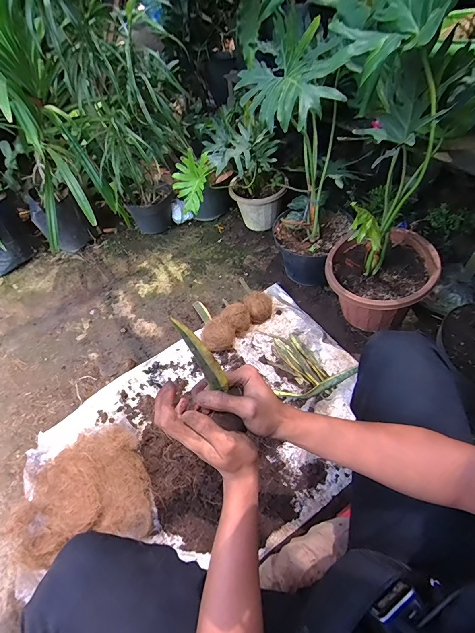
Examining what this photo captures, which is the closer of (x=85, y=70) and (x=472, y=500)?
(x=472, y=500)

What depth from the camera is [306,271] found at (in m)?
1.10

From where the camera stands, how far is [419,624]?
32.2 centimetres

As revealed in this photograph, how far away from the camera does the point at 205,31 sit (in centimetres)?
136.3

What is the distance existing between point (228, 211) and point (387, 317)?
34.78 inches

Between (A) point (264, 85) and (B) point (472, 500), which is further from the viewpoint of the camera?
(A) point (264, 85)

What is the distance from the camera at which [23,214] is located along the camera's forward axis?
1519mm

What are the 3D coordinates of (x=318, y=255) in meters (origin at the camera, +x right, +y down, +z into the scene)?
(0.256, -0.195, 1.005)

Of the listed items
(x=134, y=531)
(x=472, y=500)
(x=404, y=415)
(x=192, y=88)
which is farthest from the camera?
(x=192, y=88)

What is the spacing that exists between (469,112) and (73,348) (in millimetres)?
1239

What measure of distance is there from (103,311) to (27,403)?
0.39m

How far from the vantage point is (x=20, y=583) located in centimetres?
71.7

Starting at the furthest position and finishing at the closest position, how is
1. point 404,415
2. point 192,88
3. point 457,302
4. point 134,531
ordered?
point 192,88 > point 457,302 > point 134,531 > point 404,415

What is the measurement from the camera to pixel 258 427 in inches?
14.29

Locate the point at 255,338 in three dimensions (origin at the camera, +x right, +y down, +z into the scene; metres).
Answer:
(0.060, 0.073, 1.057)

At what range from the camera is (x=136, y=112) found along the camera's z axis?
3.396ft

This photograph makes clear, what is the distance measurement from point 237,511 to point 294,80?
0.86 meters

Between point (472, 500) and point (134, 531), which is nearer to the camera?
point (472, 500)

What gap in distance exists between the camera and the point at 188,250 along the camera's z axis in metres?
1.36

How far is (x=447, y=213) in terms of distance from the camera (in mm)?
1254

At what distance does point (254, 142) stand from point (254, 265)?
1.431ft

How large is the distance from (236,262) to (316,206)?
401mm

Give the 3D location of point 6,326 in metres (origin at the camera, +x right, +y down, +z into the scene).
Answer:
(-0.869, 0.037, 1.192)
